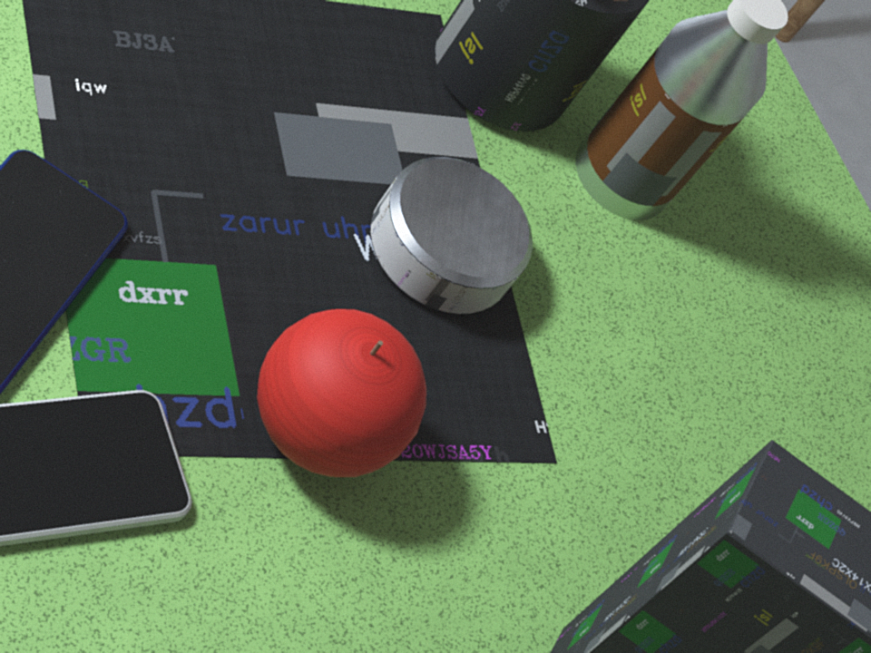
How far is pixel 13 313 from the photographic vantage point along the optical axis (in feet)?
3.375

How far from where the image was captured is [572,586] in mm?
1094

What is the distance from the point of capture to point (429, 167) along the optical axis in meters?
1.158

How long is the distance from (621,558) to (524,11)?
30.4cm

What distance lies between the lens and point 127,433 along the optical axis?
1.020 metres

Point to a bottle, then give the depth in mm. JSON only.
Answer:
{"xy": [679, 108], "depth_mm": 1179}

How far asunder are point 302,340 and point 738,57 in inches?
12.06

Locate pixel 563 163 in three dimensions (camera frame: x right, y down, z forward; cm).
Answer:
(7.5, -9.6, 125.5)

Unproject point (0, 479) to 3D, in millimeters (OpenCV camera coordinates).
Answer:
(-199, 70, 978)

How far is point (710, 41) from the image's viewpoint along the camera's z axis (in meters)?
1.161

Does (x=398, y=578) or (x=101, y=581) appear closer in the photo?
(x=101, y=581)

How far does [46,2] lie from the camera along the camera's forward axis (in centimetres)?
115.3

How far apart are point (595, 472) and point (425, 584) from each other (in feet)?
0.435

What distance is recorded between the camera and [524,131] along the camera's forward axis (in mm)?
1246

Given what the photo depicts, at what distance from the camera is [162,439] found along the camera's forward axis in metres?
1.027

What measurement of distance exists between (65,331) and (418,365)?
0.571 ft

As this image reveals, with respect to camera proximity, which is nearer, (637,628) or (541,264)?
(637,628)

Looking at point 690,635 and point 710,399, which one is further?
point 710,399
